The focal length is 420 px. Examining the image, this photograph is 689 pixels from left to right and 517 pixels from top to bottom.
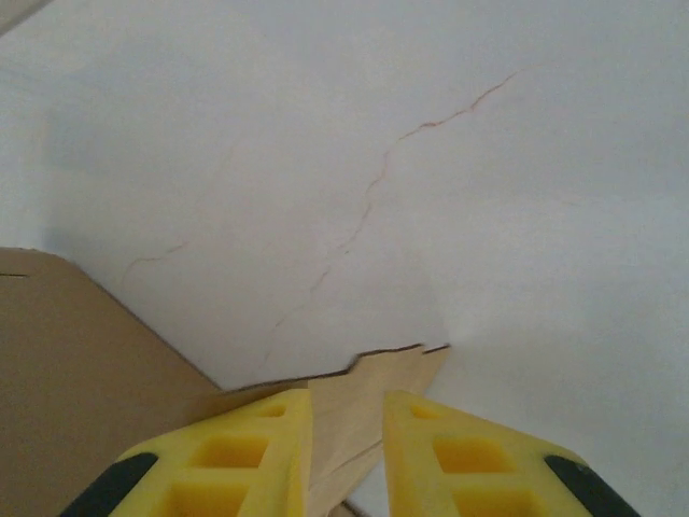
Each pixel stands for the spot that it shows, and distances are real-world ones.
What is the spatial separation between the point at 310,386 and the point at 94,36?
45.5cm

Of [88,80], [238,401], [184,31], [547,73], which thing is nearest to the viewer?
[238,401]

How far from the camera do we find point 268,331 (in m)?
0.259

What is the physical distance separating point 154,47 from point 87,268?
199 millimetres

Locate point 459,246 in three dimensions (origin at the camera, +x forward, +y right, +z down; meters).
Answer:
(0.203, 0.056, -0.006)

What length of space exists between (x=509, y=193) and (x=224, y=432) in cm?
16.6

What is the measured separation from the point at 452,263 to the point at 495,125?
0.068 metres

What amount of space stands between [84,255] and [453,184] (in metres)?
0.336

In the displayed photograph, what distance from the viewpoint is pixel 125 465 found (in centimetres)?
6.1

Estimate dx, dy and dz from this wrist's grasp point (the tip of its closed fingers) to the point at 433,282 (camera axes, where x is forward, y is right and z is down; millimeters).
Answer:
(114, 43, -22)

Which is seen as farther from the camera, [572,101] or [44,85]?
[44,85]

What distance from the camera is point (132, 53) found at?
1.196 feet

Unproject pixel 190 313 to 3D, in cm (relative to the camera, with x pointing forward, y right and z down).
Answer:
(29.8, -10.8, 3.9)

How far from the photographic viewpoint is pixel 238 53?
294mm

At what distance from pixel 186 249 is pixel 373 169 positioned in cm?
15.5

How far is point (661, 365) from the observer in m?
0.158

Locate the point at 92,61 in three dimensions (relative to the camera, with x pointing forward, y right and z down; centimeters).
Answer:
(40.0, -23.9, -18.8)

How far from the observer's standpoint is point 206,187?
0.300m

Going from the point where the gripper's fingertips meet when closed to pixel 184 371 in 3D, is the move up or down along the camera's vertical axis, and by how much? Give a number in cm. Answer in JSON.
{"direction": "down", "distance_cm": 4.1}

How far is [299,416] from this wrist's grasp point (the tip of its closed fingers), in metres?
0.020

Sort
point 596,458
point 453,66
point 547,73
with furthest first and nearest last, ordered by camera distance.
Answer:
point 453,66 > point 547,73 > point 596,458

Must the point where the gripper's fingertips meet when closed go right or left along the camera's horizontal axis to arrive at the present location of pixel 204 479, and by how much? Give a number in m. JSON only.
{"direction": "left", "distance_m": 0.021}

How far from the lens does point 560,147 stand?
183mm

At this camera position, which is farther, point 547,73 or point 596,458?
point 547,73

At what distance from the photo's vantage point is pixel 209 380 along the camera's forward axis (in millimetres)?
281

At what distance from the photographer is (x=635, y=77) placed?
0.171 m
